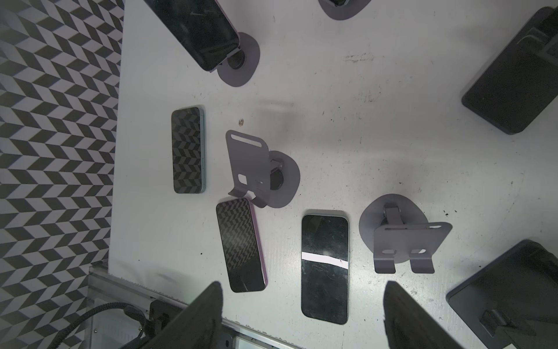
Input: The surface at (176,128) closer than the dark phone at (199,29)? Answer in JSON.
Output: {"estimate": false}
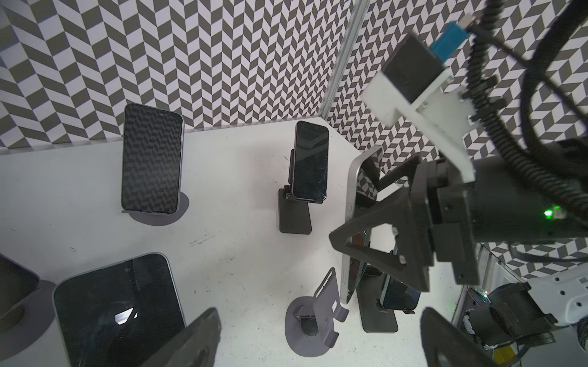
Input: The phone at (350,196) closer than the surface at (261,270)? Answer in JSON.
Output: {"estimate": true}
